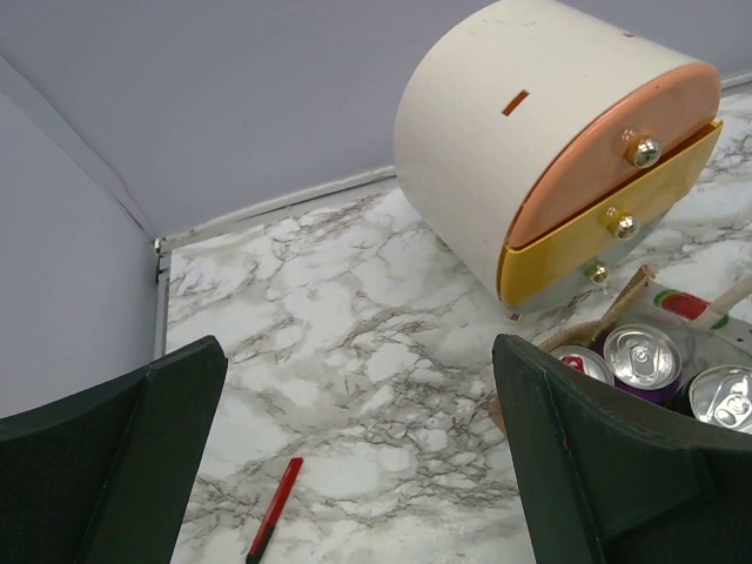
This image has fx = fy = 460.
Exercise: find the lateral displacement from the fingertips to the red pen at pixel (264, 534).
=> I'd say 10.1cm left.
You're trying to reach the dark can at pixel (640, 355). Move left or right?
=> The dark can at pixel (640, 355)? right.
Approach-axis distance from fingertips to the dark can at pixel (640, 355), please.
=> 10.0cm more.
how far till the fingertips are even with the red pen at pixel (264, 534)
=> It's 1.8cm.
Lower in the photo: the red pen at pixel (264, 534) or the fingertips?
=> The red pen at pixel (264, 534) is lower in the photo.
